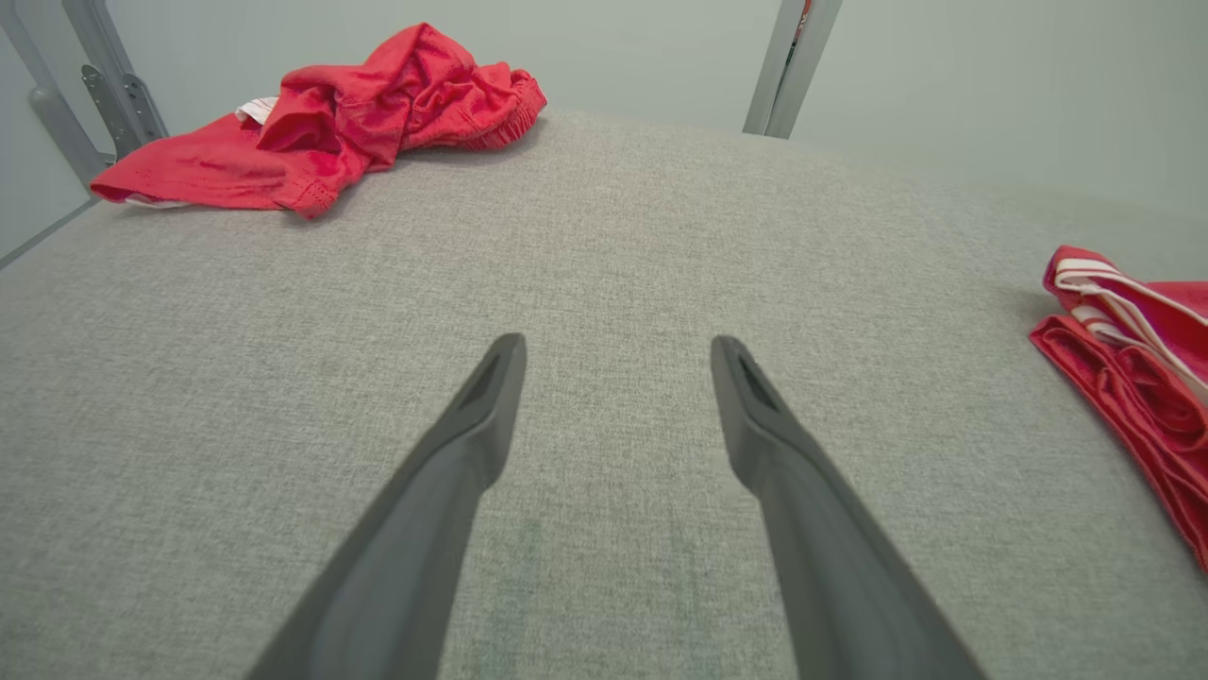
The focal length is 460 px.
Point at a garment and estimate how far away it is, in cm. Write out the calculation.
Pixel: (417, 100)
Endpoints: (145, 202), (508, 67)
Span in the image = sqrt((508 - 145)^2 + (202 - 67)^2) = 387 px
Real span ≈ 22.8 cm
Depth = focal length * real span / span in the image = 460 * 22.8 / 387 = 27.1 cm
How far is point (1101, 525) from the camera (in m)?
0.17
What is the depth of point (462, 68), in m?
0.29
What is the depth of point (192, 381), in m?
0.17
